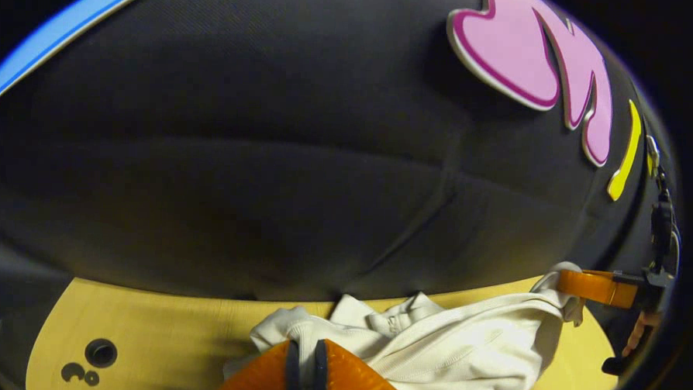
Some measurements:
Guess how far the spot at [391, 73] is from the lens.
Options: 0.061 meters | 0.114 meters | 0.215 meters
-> 0.114 meters
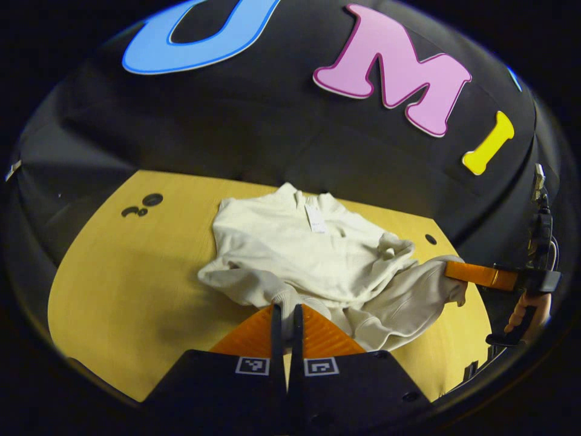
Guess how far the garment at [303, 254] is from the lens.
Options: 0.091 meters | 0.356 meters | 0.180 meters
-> 0.356 meters
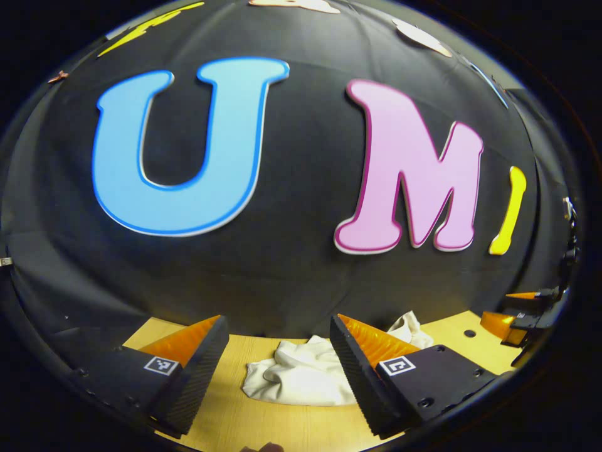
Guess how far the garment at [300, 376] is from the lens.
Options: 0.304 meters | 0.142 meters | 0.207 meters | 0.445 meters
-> 0.304 meters
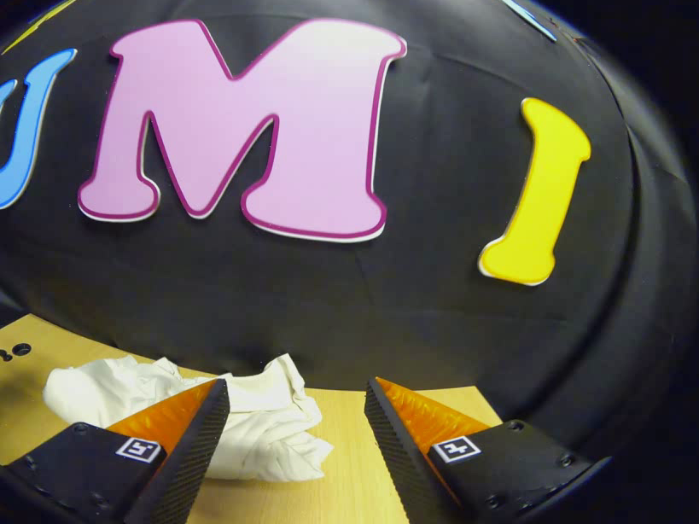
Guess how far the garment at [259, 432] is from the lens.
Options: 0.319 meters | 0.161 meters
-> 0.319 meters
